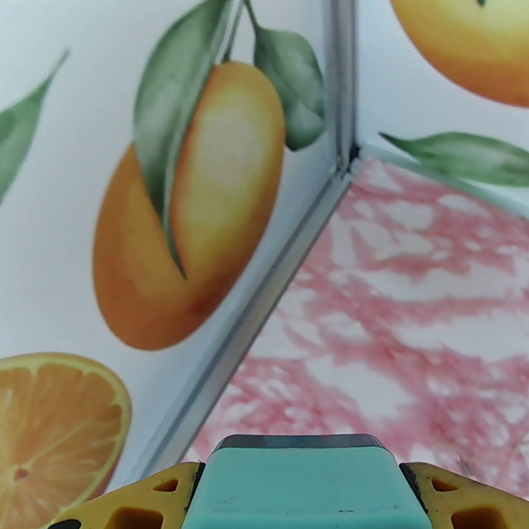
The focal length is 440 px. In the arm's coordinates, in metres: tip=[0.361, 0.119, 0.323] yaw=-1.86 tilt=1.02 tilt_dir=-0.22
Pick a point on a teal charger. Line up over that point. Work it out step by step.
Teal charger: pixel (290, 517)
Where the gripper would land: (280, 471)
Error right in the picture ≈ 0.005 m
Error up in the picture ≈ -0.010 m
Picture right, in the arm's axes = (cos(yaw), sin(yaw)) = (cos(-1.86), sin(-1.86)) = (-0.285, -0.958)
Picture up, in the arm's axes = (-sin(yaw), cos(yaw)) = (0.958, -0.285)
Move = error right × picture right + error up × picture up = 0.005 × (-0.285, -0.958) + (-0.010) × (0.958, -0.285) = (-0.011, -0.002) m
New position = tip + move = (0.361, 0.119) + (-0.011, -0.002) = (0.350, 0.117) m
Distance to move = √((-0.011)² + (-0.002)²) = 0.011 m
Lined up already (within 0.02 m)? 0.011 < 0.02, so yes
